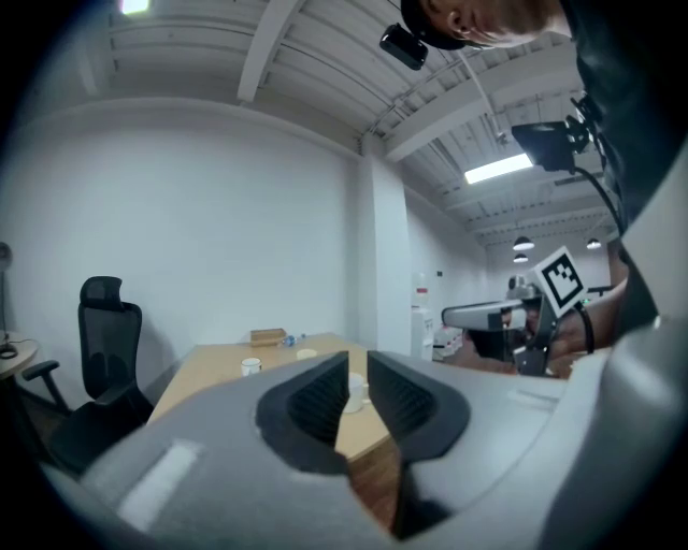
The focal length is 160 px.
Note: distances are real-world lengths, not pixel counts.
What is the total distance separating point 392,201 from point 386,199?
9.6 cm

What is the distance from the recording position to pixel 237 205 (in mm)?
952

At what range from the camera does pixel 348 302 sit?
4.699ft

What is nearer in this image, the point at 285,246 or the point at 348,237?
the point at 285,246

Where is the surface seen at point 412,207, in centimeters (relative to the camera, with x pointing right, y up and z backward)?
(94.1, 97.6, -221.0)

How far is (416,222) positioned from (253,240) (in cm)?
211.9

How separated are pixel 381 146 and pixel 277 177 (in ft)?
4.102

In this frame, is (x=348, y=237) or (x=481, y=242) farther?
(x=481, y=242)

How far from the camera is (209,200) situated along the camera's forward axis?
32.97 inches

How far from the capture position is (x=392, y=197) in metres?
1.563

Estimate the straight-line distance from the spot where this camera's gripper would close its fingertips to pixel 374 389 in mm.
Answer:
32

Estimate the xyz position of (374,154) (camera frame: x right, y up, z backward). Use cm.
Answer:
(27.5, 127.8, -148.4)

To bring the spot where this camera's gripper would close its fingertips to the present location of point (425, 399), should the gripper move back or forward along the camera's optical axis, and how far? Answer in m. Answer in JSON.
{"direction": "back", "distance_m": 0.055}

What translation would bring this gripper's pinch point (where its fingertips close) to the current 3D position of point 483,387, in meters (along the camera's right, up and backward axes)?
(0.048, 0.006, 0.063)

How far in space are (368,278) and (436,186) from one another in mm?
2359

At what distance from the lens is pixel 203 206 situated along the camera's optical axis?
0.819 metres

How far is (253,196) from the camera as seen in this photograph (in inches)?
39.96

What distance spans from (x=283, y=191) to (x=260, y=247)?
488 millimetres

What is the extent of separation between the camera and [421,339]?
5.189 feet

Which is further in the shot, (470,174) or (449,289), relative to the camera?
(449,289)

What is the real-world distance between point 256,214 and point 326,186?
685 mm

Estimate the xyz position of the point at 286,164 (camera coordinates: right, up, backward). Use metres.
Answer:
(-0.525, 0.917, -1.161)

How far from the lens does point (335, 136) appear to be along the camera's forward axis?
4.410ft

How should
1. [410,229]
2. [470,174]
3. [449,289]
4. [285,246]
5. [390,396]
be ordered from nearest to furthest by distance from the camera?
1. [390,396]
2. [285,246]
3. [470,174]
4. [410,229]
5. [449,289]

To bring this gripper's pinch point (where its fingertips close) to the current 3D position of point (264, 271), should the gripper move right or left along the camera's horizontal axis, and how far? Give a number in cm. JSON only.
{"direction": "left", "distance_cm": 59.5}

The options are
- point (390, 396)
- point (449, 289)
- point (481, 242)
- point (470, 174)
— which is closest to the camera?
point (390, 396)

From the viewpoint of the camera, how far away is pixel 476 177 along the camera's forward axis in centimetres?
136.6
